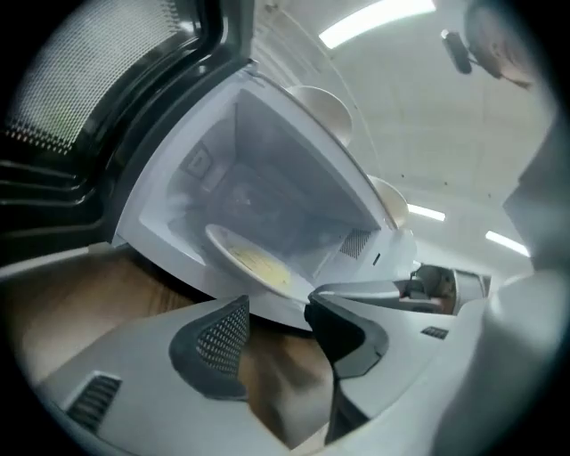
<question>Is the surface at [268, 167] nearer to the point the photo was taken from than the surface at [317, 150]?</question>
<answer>no</answer>
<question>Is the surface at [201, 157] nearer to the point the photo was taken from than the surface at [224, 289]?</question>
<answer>no</answer>
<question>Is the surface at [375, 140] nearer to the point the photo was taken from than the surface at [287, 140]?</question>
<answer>no</answer>
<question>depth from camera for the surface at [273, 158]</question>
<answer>231 millimeters</answer>
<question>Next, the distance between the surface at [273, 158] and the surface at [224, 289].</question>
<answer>223 millimeters</answer>
